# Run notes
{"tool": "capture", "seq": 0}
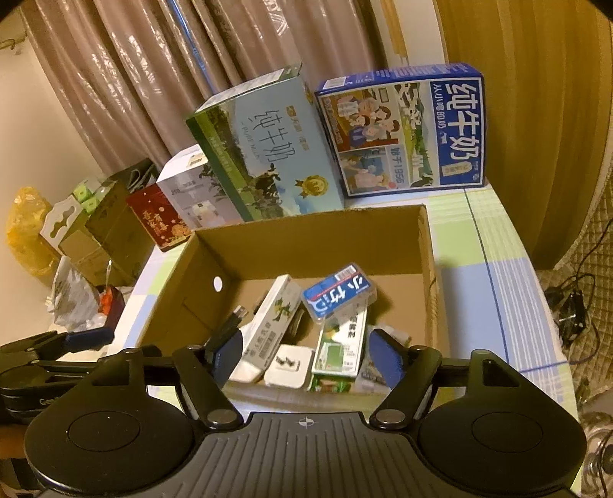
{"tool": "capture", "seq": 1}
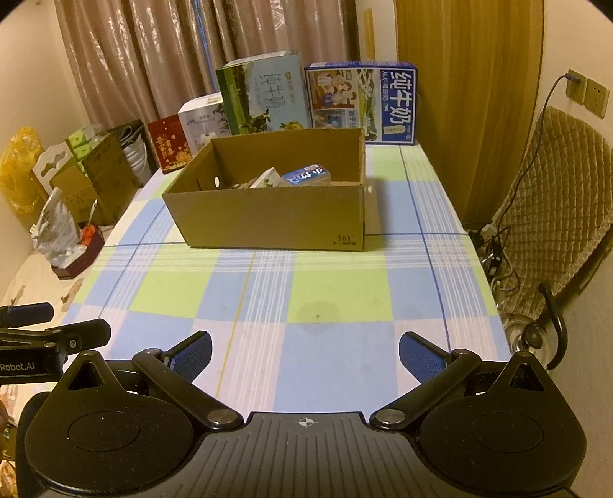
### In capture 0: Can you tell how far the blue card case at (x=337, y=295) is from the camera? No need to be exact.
34cm

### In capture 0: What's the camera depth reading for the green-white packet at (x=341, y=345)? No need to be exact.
33cm

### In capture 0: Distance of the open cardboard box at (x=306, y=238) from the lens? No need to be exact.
38cm

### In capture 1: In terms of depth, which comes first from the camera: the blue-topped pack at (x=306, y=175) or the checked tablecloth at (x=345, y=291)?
the checked tablecloth

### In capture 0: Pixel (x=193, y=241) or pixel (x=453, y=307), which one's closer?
pixel (x=453, y=307)

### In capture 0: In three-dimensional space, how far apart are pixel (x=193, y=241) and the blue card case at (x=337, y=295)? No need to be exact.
23cm

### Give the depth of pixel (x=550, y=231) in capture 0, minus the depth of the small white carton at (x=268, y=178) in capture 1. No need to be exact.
8cm

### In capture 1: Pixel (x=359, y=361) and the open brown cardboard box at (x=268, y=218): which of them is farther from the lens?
the open brown cardboard box at (x=268, y=218)

